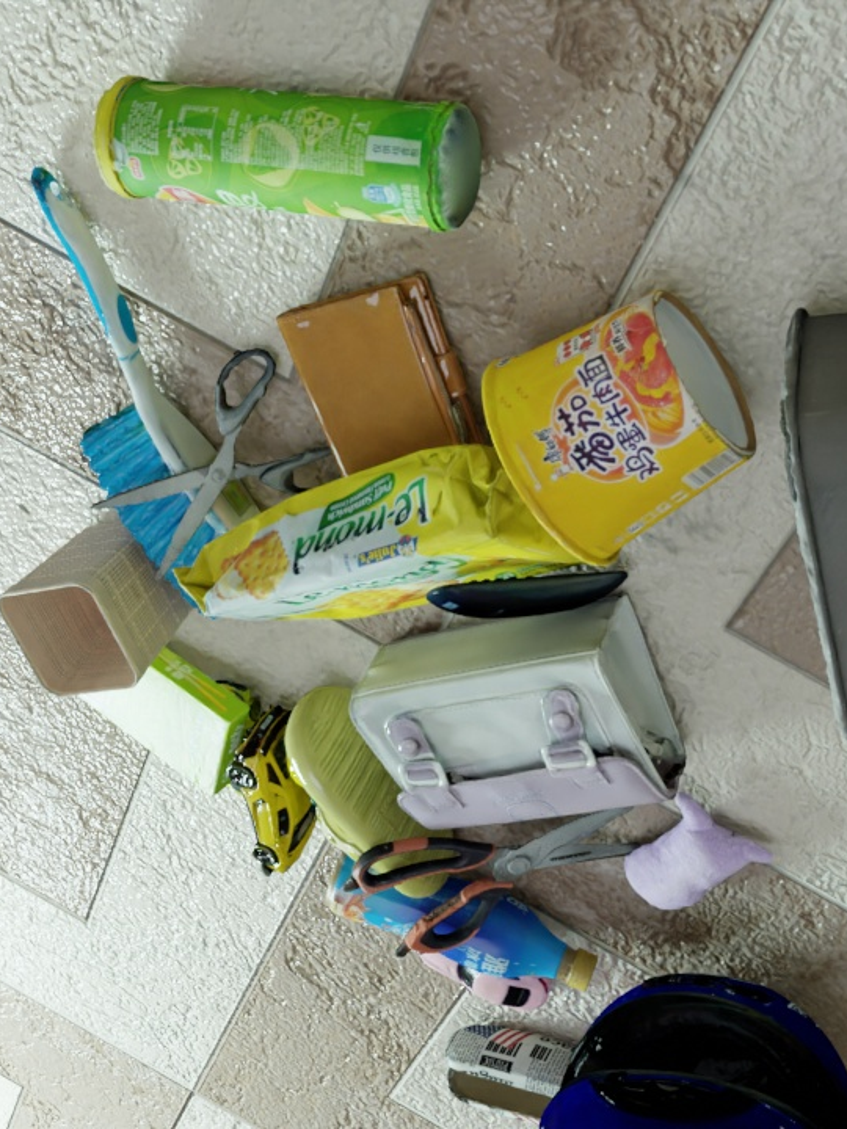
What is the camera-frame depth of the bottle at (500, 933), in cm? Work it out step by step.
Opposite edges: (341, 863), (592, 978)
True size across the view ≈ 21.9 cm
Size in pixels = √((592 − 341)² + (978 − 863)²) = 276 px
Focal length ≈ 1440 px
Distance = focal length × true size ÷ size in pixels = 1440 × 21.9 ÷ 276 = 114.3 cm
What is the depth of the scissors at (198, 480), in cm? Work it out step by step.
Opposite edges: (98, 508), (269, 352)
True size across the view ≈ 15.5 cm
Size in pixels = √((269 − 98)² + (508 − 352)²) = 231 px
Distance = focal length × true size ÷ size in pixels = 1440 × 15.5 ÷ 231 = 96.6 cm
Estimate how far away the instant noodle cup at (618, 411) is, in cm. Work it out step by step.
Opposite edges: (510, 482), (731, 371)
True size across the view ≈ 14.1 cm
Size in pixels = √((731 − 510)² + (482 − 371)²) = 247 px
Distance = focal length × true size ÷ size in pixels = 1440 × 14.1 ÷ 247 = 82.2 cm
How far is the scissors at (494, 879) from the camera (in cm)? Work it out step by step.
Opposite edges: (332, 893), (632, 851)
True size across the view ≈ 22.5 cm
Size in pixels = √((632 − 332)² + (893 − 851)²) = 303 px
Distance = focal length × true size ÷ size in pixels = 1440 × 22.5 ÷ 303 = 106.9 cm
